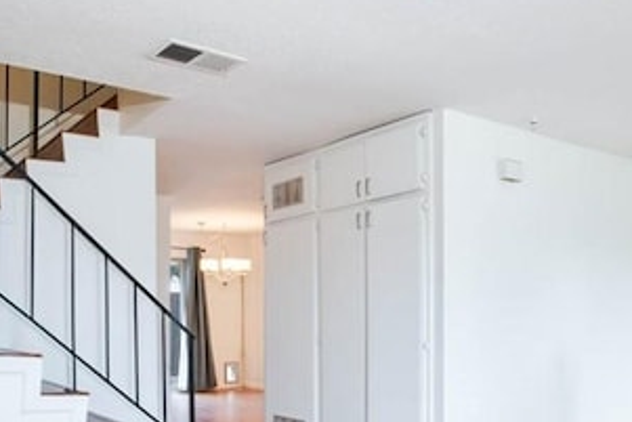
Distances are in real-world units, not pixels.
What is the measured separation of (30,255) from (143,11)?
7.10ft

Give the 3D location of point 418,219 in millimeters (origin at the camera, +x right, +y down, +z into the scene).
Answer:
(673, 67, 4349)

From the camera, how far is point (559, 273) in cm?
502

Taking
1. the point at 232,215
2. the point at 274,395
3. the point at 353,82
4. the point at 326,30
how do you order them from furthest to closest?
the point at 232,215 > the point at 274,395 > the point at 353,82 > the point at 326,30

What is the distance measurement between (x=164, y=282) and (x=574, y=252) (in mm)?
4233

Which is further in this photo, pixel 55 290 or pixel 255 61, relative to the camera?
pixel 55 290

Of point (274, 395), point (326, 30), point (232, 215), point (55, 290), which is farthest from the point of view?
point (232, 215)

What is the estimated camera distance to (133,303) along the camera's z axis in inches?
186

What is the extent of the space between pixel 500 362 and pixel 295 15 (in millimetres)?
2759

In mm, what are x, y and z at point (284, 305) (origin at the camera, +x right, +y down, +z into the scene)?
(-256, 787, 5418)

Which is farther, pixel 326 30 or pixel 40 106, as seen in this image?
pixel 40 106

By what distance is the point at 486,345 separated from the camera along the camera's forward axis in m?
4.39

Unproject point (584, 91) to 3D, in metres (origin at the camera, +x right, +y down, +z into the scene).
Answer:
(1.59, -0.69, 4.00)

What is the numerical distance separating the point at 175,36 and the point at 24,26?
662 millimetres

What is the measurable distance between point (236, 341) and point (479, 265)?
24.1 feet

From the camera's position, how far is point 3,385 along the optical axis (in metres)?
3.37

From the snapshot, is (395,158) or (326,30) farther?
(395,158)

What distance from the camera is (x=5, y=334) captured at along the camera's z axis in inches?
171

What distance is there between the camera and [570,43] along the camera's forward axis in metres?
3.28

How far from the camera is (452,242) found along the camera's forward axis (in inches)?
168

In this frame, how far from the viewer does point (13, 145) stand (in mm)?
5238

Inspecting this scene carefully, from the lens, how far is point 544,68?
3611 mm

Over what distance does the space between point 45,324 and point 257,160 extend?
2.21 metres
